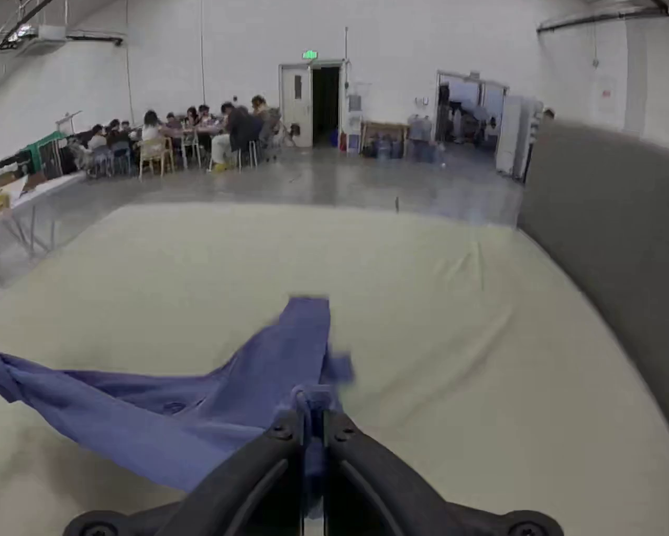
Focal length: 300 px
Between the spot at pixel (162,71) and the spot at pixel (456,270), the one closer to the camera is the spot at pixel (456,270).
In camera coordinates, the spot at pixel (247,55) has a depth of 5.74m.
Comparing the spot at pixel (113,117) with the spot at pixel (351,277), the object at greater depth is the spot at pixel (113,117).
Seen from the camera, of the spot at pixel (404,279) and the spot at pixel (237,96) the further one is the spot at pixel (237,96).
